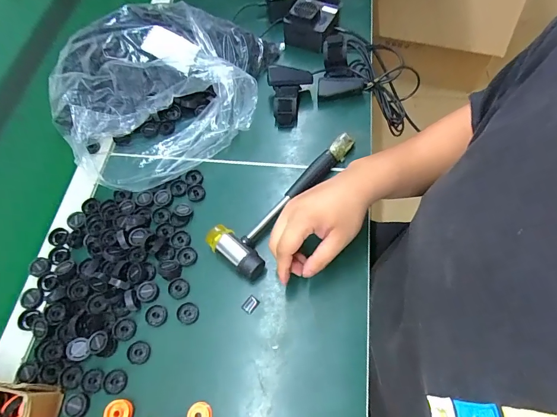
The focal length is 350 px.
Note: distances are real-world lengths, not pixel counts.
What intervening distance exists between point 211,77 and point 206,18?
0.177m

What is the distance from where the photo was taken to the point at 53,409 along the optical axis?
1.207 feet

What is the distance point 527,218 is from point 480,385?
0.109 meters

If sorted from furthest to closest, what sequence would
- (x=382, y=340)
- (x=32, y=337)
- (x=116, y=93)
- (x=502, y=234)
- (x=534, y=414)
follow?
1. (x=116, y=93)
2. (x=32, y=337)
3. (x=382, y=340)
4. (x=502, y=234)
5. (x=534, y=414)

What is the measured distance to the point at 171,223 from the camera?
475 mm

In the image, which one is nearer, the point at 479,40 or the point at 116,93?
the point at 116,93

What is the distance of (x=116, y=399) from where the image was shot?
0.374 meters

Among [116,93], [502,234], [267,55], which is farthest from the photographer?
[267,55]

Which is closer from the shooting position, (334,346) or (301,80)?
(334,346)

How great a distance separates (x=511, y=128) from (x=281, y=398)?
0.337 m

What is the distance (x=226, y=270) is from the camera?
448 mm

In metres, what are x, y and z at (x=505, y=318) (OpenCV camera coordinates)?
(0.139, 0.067, 0.213)

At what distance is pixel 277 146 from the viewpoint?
1.724 ft

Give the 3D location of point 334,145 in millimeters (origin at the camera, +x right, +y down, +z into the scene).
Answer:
(79, -90, 495)

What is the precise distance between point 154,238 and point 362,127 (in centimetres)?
34.0

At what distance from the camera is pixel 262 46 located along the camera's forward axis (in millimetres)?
573

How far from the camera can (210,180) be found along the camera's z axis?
51.2cm

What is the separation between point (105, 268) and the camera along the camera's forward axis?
0.437 meters

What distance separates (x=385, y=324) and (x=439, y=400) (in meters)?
0.115

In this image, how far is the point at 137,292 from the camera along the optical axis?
16.91 inches

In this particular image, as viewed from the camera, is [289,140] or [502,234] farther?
[289,140]

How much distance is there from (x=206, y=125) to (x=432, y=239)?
37.1 centimetres

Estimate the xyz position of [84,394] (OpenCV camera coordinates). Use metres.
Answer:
(-0.215, 0.206, 0.386)
